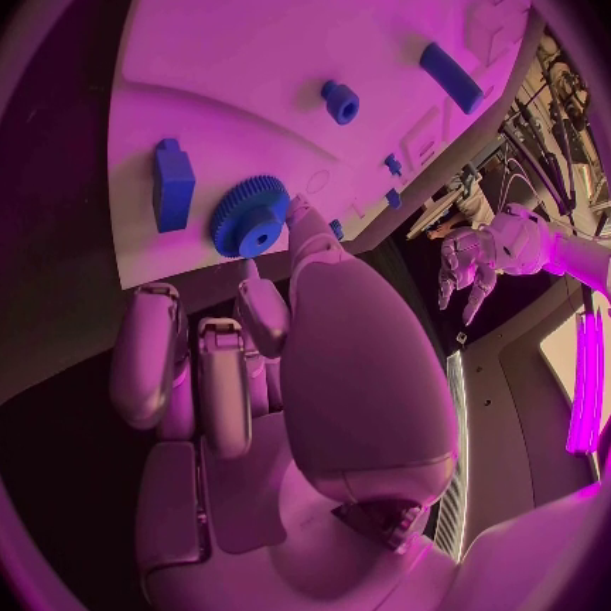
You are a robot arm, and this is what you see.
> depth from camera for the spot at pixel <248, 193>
10.0 cm
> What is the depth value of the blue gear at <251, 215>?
10.8 cm
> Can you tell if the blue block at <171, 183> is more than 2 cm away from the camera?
yes
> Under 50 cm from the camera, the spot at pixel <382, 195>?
yes
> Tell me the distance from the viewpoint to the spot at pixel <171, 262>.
12.1 cm
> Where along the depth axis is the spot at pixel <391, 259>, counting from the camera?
197.6 cm
